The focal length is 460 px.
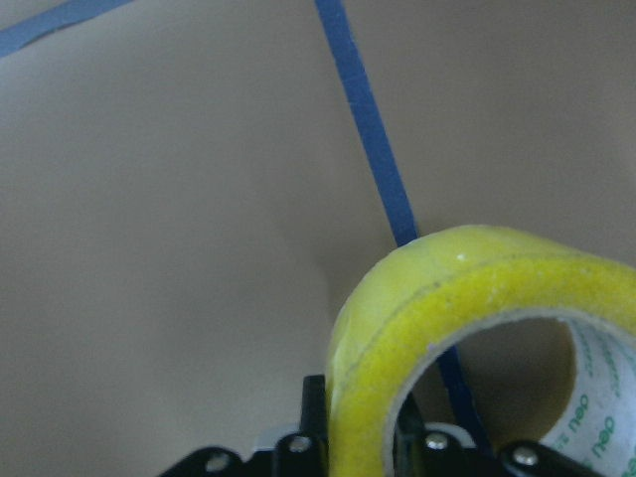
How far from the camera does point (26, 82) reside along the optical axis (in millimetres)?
187

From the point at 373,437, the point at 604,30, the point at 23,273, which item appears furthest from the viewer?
the point at 23,273

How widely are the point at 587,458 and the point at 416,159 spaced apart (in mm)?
122

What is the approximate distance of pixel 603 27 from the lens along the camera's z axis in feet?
0.564

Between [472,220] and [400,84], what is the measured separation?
0.059 m

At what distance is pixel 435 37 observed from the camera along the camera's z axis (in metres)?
0.176

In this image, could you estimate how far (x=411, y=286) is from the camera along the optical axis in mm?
129

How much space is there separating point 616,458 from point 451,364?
6.1cm

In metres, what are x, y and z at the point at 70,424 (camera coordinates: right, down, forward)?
(-0.109, 0.081, 0.200)

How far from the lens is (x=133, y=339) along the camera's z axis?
19.5cm

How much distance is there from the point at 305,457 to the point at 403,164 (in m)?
0.114

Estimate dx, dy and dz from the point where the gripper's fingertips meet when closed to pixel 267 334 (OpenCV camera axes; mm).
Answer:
(-33, -18, 31)

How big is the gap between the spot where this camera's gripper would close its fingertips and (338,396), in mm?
37

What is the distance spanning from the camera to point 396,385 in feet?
0.395

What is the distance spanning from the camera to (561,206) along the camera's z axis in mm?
179

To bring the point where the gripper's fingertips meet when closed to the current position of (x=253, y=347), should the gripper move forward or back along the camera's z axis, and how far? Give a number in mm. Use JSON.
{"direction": "forward", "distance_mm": 32}

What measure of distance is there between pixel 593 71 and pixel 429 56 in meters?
0.062

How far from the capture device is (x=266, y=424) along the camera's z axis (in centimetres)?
19.5

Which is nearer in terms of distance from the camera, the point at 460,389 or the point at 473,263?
the point at 473,263

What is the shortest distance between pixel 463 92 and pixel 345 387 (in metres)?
0.119

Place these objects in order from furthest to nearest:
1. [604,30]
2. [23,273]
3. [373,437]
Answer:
[23,273], [604,30], [373,437]

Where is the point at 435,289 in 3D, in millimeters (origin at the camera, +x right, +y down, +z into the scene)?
(30, 13, 120)

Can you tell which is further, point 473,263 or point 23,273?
point 23,273

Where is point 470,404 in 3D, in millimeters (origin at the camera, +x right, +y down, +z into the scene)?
(61, 68, 188)

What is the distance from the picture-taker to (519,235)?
174 millimetres

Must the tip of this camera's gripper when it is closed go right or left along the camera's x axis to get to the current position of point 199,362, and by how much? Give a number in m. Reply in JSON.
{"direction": "left", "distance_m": 0.062}
